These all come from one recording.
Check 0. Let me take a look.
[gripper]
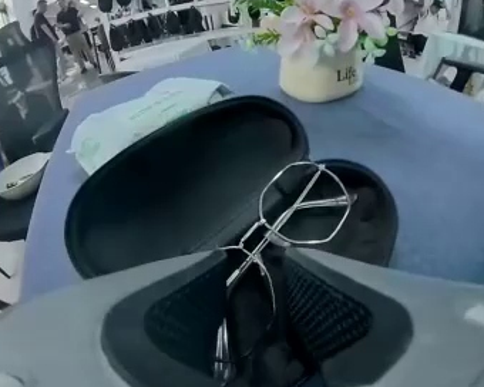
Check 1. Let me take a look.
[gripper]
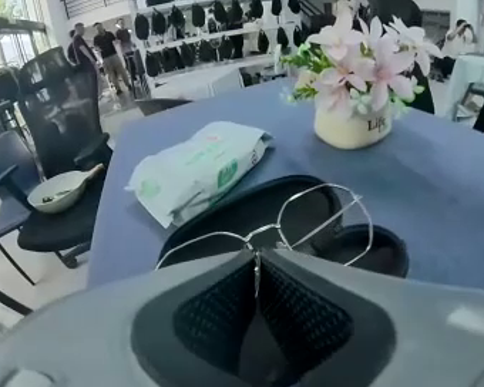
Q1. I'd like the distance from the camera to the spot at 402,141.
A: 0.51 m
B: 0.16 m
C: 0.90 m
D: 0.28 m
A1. D

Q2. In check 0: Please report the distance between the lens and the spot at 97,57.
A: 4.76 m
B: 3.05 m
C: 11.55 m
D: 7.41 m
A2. B

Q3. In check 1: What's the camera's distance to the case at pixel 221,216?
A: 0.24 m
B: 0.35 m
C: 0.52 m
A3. A

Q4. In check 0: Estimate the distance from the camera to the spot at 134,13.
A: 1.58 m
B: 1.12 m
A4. A

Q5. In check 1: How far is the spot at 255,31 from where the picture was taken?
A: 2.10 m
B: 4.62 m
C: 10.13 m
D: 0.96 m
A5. A

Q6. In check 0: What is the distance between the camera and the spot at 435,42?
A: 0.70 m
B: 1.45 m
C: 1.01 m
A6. C

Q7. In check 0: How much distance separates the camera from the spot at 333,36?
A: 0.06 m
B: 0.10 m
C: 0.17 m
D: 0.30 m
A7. C

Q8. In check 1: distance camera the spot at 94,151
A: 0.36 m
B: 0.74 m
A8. B

